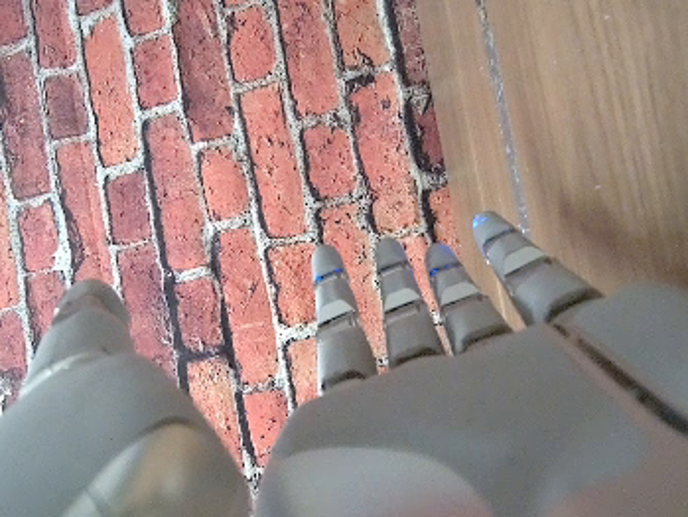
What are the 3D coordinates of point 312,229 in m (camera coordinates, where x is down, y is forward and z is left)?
(-0.033, 0.543, 0.040)

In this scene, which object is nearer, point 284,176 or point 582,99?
point 582,99

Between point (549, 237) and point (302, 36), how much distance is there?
43.6 cm

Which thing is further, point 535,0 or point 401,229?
point 401,229

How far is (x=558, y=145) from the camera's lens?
7.56 inches

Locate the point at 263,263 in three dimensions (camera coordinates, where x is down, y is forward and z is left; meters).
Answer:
(0.006, 0.547, 0.102)

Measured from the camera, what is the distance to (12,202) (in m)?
0.59

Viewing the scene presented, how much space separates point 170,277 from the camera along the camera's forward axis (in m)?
0.56

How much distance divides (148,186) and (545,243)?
1.634 feet

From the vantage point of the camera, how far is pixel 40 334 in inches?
22.74

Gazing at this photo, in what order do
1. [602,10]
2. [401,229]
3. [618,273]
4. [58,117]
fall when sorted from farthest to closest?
[58,117], [401,229], [618,273], [602,10]

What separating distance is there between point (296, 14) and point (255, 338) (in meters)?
0.38

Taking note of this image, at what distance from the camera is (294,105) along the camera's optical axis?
0.55m

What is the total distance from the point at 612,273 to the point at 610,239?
12 millimetres

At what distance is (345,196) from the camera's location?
541 mm

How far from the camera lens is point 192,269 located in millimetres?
556

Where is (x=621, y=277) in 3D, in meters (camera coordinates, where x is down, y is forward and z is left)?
(0.006, 0.159, -0.098)

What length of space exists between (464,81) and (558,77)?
0.573ft

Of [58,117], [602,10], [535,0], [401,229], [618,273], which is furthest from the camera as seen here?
[58,117]

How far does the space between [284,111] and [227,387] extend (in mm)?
328

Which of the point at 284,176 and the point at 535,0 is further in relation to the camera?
the point at 284,176

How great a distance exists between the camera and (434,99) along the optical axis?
50.8 cm

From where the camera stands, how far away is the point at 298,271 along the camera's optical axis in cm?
54.3
